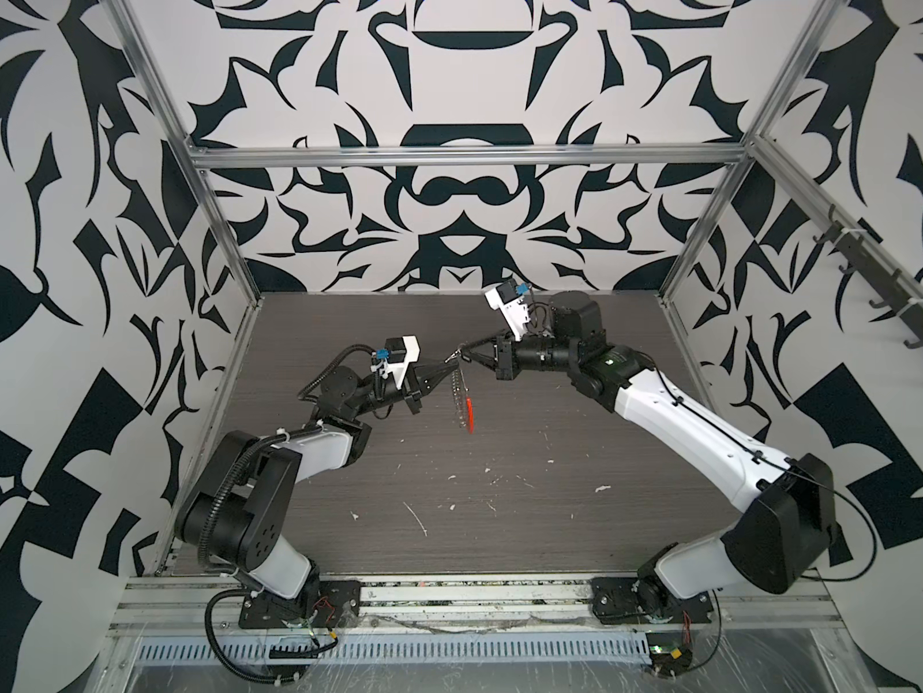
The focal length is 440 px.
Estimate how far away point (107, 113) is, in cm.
74.3
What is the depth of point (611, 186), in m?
1.05
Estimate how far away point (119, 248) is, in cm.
77.1
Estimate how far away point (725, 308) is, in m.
1.04
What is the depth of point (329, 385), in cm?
65.8
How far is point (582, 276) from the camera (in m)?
1.26
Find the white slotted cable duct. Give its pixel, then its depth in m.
(531, 651), 0.714 m
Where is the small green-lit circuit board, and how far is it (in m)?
(670, 651), 0.719 m
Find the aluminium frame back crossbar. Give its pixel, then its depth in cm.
(729, 156), 96.5 cm
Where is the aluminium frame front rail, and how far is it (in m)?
(415, 606), 0.765 m
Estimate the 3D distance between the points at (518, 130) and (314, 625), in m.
1.02
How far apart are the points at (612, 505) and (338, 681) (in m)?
0.57
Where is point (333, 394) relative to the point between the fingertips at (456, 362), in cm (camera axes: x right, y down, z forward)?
-18.7, 4.2, -9.9
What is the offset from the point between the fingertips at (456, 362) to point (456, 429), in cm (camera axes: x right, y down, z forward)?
0.7, 16.2, 22.5
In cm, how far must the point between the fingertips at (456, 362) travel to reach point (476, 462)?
28.6
